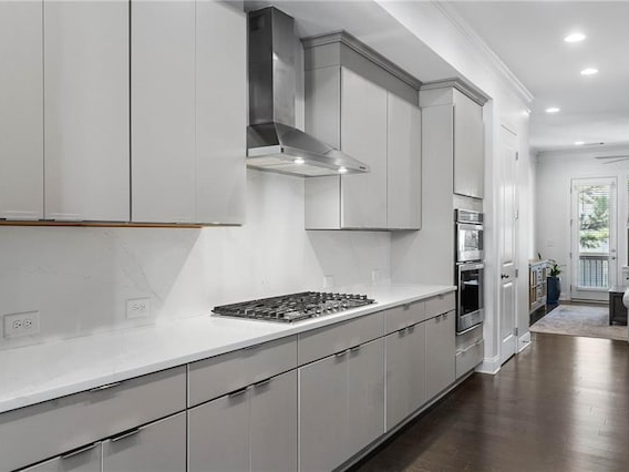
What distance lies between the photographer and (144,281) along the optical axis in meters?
2.44

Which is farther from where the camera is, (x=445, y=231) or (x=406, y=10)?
(x=445, y=231)

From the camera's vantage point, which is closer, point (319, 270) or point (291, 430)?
point (291, 430)

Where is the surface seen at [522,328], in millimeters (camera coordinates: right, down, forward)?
(2385, 1061, 6007)

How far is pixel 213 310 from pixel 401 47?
214 centimetres

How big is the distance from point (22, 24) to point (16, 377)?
1069mm

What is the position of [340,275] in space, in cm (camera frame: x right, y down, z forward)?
(20, 30, 396)

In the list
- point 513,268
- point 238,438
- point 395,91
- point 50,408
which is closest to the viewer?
point 50,408

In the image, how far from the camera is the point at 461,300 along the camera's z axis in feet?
14.3

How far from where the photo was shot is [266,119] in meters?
2.82

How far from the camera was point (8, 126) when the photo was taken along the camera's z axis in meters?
1.60

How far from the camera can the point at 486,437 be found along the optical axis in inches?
134

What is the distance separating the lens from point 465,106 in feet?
15.1

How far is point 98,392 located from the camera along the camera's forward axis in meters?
1.56

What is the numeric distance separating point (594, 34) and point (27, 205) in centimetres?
439

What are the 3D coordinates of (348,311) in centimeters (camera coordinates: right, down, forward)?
(18, 41, 281)

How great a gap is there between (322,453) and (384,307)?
930 millimetres

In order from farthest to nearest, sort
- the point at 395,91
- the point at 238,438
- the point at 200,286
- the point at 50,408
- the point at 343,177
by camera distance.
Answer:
the point at 395,91, the point at 343,177, the point at 200,286, the point at 238,438, the point at 50,408

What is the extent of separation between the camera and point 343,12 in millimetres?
2953

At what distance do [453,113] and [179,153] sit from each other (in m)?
2.85

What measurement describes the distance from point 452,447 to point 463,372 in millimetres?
1243

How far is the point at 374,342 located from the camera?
305cm

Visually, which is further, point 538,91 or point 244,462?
point 538,91
